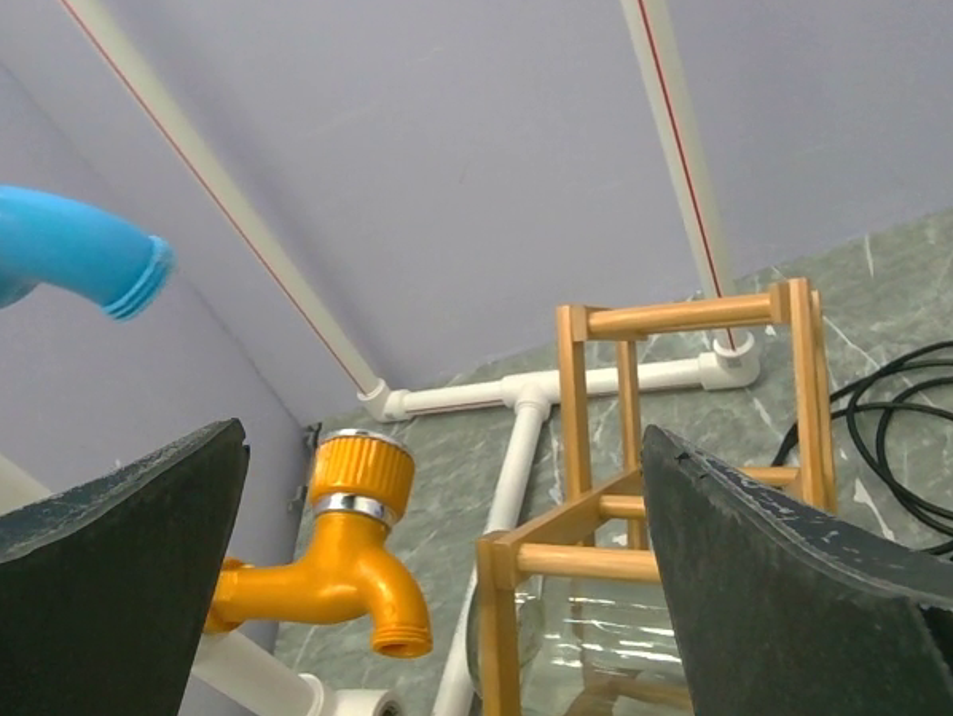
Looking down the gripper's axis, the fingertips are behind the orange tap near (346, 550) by two centimetres.
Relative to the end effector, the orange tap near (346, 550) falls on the left.
